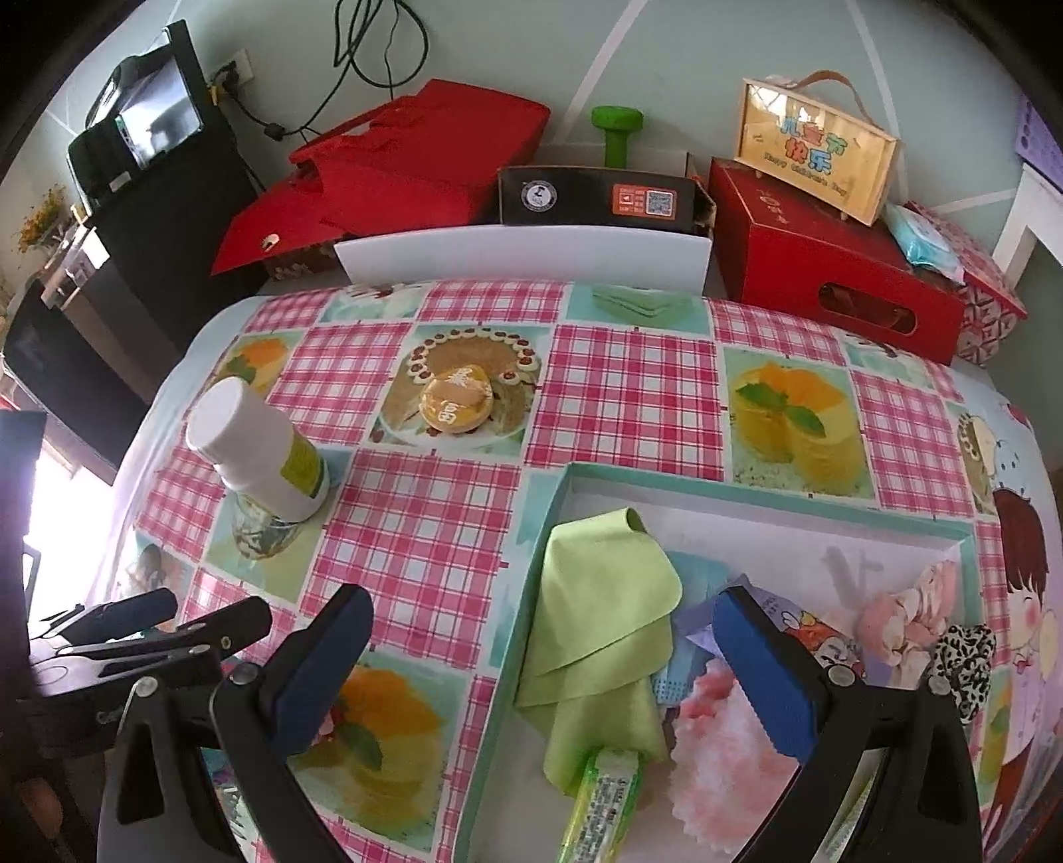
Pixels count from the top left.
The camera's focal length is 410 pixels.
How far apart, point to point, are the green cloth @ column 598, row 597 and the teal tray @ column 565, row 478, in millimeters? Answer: 65 mm
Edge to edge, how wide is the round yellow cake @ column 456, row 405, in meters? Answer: 0.050 m
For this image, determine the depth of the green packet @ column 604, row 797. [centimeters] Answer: 11.4 cm
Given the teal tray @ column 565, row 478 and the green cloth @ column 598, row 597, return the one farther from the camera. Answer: the teal tray
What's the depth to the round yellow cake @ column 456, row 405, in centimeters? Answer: 25.5 cm
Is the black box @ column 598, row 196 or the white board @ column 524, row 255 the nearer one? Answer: the black box
